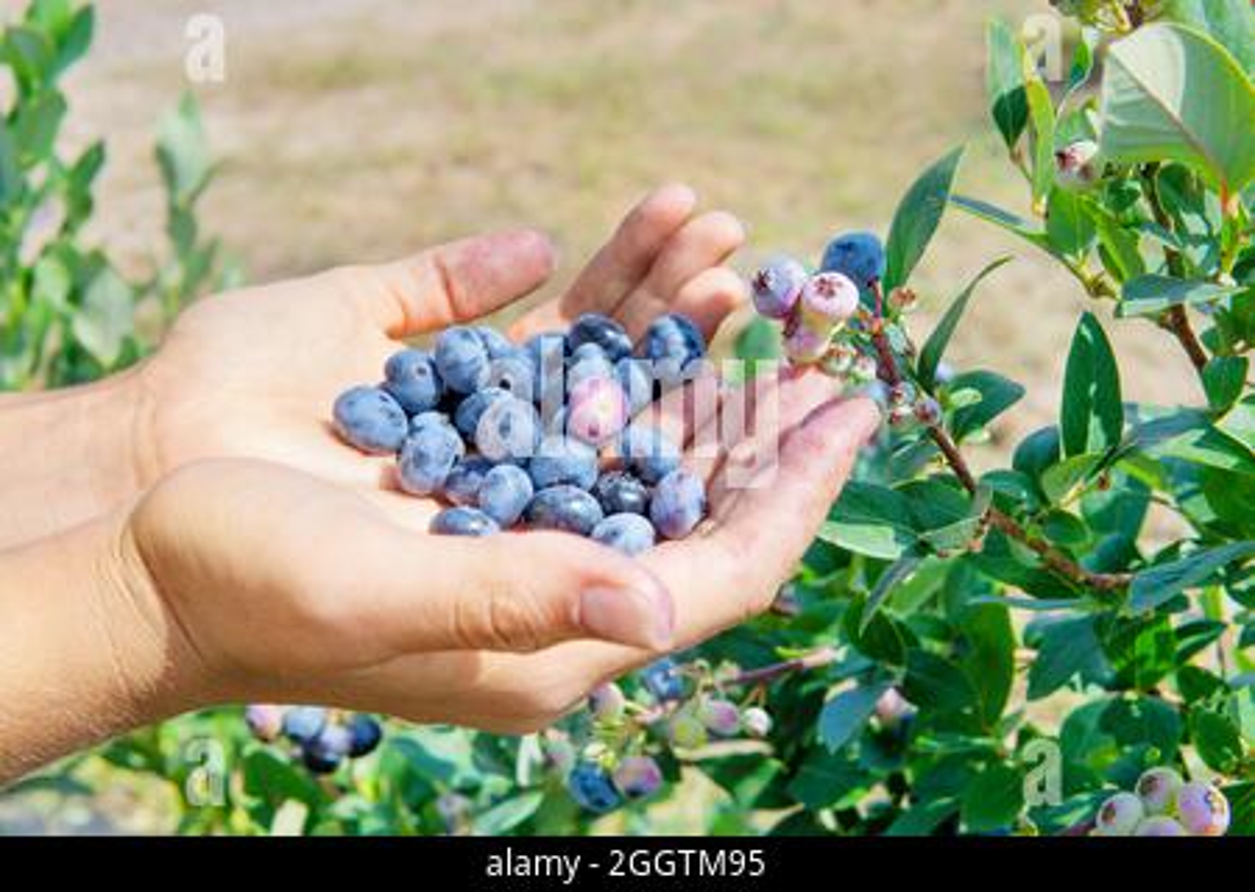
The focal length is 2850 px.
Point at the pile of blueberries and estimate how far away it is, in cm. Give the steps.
Position in the image: (539, 430)
Endpoints: (333, 413), (676, 444)
Apparent span = sqrt((676 - 333)^2 + (444 - 413)^2) = 344 px
Physical span: about 8.7 cm
Distance from the camera = focal length * physical span / apparent span = 2850 * 8.7 / 344 = 72.1 cm
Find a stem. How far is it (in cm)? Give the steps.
Position in the image: (969, 486)
Endpoints: (874, 285), (1094, 589)
Apparent span = sqrt((1094 - 874)^2 + (589 - 285)^2) = 375 px
Physical span: about 8.6 cm
Distance from the camera = focal length * physical span / apparent span = 2850 * 8.6 / 375 = 65.4 cm
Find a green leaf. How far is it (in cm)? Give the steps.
Position in the image: (918, 218)
Endpoints: (885, 291), (957, 149)
Apparent span = sqrt((957 - 885)^2 + (291 - 149)^2) = 159 px
Physical span: about 3.5 cm
Distance from the camera = focal length * physical span / apparent span = 2850 * 3.5 / 159 = 62.7 cm
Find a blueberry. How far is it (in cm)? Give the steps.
Position in the image: (564, 511)
Endpoints: (528, 505), (601, 514)
Apparent span = sqrt((601 - 528)^2 + (514 - 505)^2) = 74 px
Physical span: about 1.8 cm
Distance from the camera = focal length * physical span / apparent span = 2850 * 1.8 / 74 = 69.3 cm
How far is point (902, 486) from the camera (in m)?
0.64
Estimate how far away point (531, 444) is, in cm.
71.1
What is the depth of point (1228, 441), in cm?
62.2
